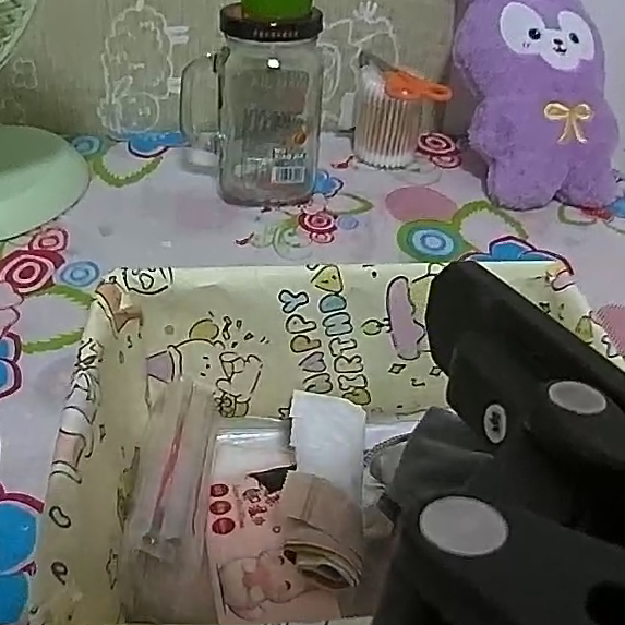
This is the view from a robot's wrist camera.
To centre the purple plush rabbit by trimming the frame, which side should I trim, right or left?
Left
Suppose the right arm holds the cotton swab pot at (x=388, y=121) and the left arm holds the purple plush rabbit, each across its width. Which arm has its fingers closer together, left arm or right arm?
Right arm
Does a push to the right in the image carry the purple plush rabbit away from or toward the pink printed pack?
Away from
